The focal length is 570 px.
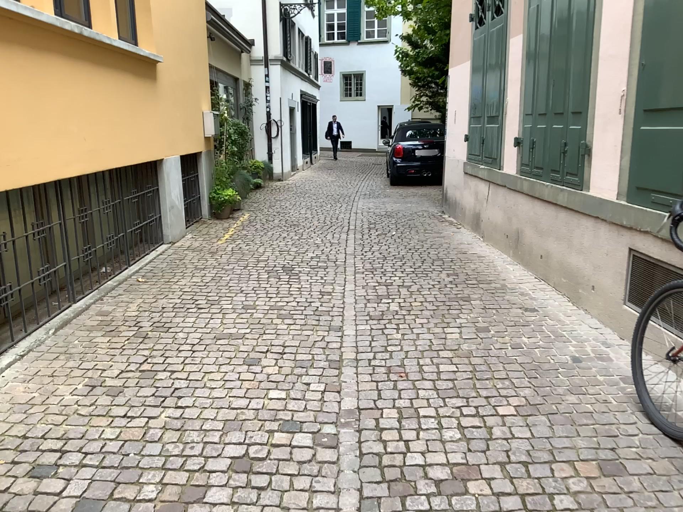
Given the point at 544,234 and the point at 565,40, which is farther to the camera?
the point at 544,234

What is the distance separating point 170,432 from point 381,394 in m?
1.09

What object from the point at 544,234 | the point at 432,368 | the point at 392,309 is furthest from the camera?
the point at 544,234

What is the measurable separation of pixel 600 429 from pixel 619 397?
0.36m

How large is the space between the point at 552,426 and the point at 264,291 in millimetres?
2818

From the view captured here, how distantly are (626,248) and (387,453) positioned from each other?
2136mm

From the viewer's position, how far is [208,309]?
4.40 m

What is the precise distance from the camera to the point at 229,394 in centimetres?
305

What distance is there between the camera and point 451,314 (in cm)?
424

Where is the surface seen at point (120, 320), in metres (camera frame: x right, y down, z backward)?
(-1.57, 0.46, -4.13)

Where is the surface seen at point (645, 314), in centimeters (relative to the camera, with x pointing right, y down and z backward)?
(149, 28, -273)

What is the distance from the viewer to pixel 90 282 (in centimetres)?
473

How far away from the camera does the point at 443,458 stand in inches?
97.1

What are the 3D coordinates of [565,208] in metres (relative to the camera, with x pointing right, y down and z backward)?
(1.83, -0.38, -4.52)

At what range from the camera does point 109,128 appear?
196 inches

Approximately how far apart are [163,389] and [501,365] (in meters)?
1.93

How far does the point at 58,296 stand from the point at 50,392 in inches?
59.9

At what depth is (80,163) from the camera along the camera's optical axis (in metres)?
4.36

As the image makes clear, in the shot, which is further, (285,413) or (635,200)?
(635,200)

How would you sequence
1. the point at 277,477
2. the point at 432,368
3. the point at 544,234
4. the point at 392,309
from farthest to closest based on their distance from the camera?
the point at 544,234 > the point at 392,309 > the point at 432,368 > the point at 277,477

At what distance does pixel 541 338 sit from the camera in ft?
12.1

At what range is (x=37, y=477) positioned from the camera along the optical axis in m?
2.31

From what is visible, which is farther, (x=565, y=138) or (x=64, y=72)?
(x=565, y=138)
